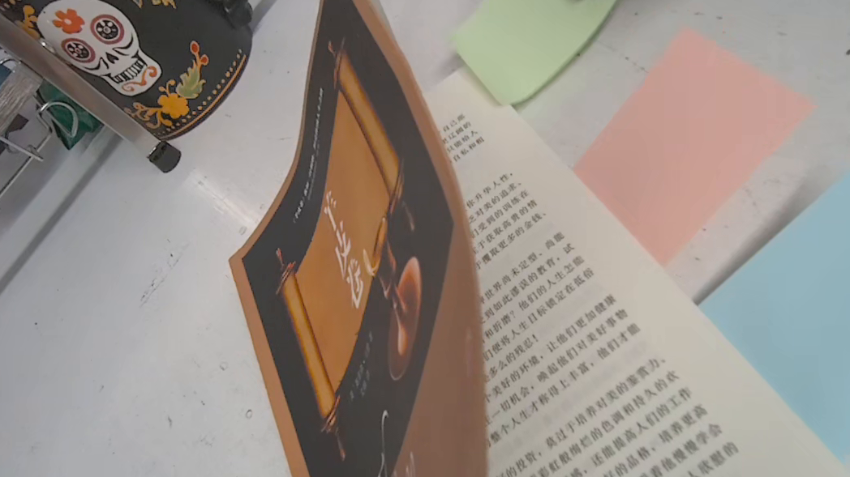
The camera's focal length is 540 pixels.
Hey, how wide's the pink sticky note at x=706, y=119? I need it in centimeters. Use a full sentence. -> The width of the pink sticky note at x=706, y=119 is 7.0 centimeters.
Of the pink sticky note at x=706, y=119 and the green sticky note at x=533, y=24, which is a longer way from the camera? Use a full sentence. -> For the pink sticky note at x=706, y=119 versus the green sticky note at x=533, y=24, the deeper object is the green sticky note.
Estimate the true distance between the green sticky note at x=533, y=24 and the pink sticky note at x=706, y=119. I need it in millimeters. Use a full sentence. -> Going straight from the green sticky note at x=533, y=24 to the pink sticky note at x=706, y=119 covers 88 millimeters.
